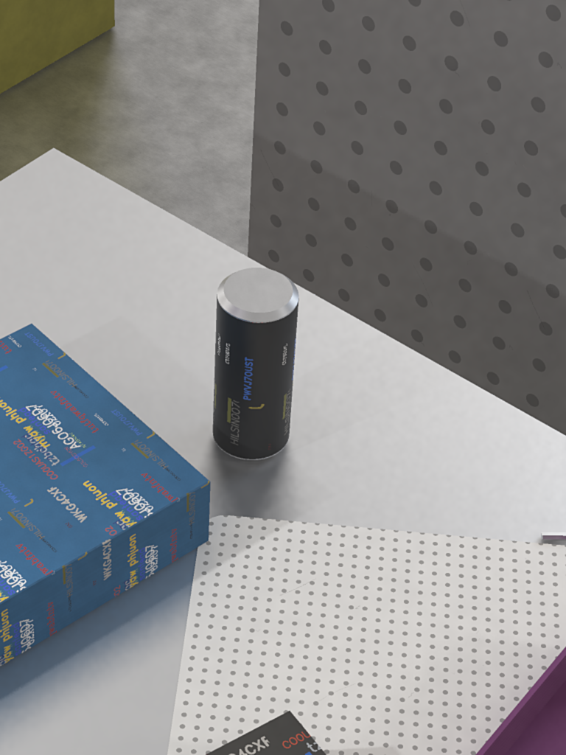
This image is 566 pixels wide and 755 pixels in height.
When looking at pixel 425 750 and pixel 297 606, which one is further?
pixel 297 606

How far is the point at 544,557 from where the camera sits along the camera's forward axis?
4.228 ft

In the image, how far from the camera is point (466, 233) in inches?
68.32

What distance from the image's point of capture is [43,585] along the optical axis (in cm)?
118.4

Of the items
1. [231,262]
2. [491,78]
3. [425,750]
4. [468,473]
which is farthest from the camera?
[491,78]

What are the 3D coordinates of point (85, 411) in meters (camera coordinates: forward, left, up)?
(1.286, 0.130, -0.023)

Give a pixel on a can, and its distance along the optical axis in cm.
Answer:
(254, 363), 127.4 cm

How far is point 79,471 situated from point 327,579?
0.573ft

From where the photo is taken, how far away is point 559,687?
1206 millimetres

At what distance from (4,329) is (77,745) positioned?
0.38 meters

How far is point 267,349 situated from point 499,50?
0.46 m

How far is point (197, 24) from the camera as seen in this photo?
3411mm

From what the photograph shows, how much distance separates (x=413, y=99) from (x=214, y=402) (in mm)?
475

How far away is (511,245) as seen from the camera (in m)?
1.71

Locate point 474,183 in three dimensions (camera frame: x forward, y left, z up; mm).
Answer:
(1697, -166, 168)

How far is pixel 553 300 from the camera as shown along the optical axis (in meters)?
1.71

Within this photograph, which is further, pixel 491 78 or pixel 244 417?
pixel 491 78

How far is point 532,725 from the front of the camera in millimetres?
1184
